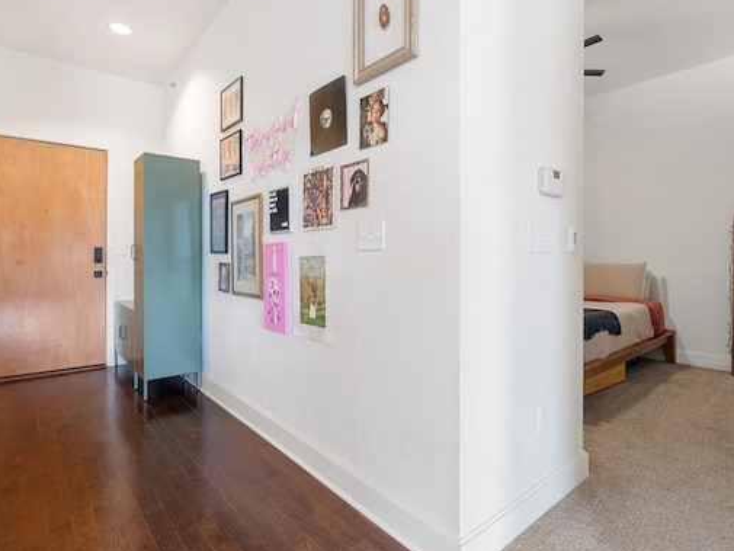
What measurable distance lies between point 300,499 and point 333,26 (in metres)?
2.07

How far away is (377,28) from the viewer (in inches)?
64.5

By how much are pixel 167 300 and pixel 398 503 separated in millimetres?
2296

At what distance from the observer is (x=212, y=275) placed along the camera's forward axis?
318 centimetres

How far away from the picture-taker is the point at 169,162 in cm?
317

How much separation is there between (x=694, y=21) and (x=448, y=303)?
133 inches

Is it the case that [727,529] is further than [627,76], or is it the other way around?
[627,76]

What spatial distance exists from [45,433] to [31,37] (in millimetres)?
3033

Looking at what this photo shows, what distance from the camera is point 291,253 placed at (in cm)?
223

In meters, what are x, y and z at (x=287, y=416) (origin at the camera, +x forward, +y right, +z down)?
(2.29, -0.42, 0.74)

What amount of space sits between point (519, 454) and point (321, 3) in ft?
6.99

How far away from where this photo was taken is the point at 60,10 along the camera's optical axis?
306cm

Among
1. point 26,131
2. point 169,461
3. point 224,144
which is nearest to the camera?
point 169,461

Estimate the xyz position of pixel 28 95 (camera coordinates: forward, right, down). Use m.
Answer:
(3.76, -2.89, -1.55)

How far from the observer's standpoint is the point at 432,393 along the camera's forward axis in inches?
57.3

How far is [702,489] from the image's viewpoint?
70.8 inches

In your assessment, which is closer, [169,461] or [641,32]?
[169,461]

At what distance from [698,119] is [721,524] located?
12.1 ft

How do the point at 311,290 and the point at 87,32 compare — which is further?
the point at 87,32

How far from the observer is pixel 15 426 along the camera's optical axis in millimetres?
2703

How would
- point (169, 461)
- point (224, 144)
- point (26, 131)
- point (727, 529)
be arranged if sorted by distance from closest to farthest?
point (727, 529)
point (169, 461)
point (224, 144)
point (26, 131)

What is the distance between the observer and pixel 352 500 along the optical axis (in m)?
1.80

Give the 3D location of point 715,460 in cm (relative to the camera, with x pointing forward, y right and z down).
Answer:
(205, 173, 91)
